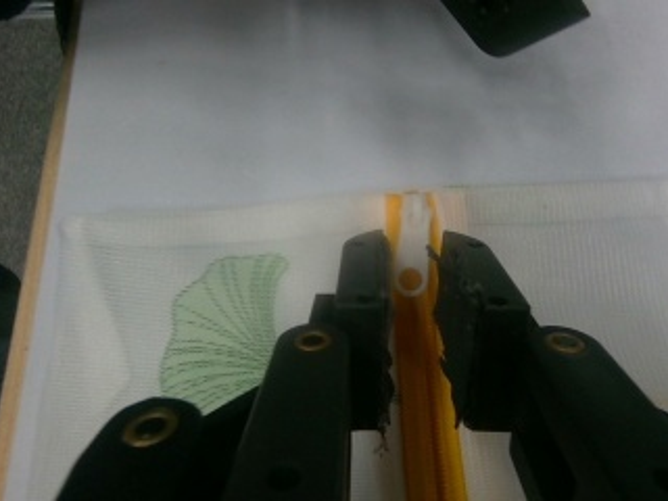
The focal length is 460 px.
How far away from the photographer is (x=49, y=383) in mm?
119

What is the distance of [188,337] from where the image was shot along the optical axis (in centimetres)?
11.9

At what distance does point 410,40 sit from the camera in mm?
148

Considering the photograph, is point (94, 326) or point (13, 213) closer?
point (94, 326)

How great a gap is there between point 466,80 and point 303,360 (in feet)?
0.376

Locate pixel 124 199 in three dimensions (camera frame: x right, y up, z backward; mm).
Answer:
(-60, 15, -135)

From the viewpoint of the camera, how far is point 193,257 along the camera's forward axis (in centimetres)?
12.7

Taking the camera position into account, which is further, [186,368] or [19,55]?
[19,55]

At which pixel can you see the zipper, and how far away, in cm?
[422,416], 8.8 cm

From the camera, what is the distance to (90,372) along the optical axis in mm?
118

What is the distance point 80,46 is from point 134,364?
11.0 centimetres

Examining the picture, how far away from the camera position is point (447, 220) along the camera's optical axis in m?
0.112

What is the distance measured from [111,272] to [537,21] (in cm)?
12.3

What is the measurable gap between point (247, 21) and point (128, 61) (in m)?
0.041

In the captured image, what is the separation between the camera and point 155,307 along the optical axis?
12.3cm

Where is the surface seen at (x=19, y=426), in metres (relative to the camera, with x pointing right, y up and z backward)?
(-0.077, -0.043, -0.116)

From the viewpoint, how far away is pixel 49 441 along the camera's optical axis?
114 mm

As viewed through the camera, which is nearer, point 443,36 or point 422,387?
point 422,387
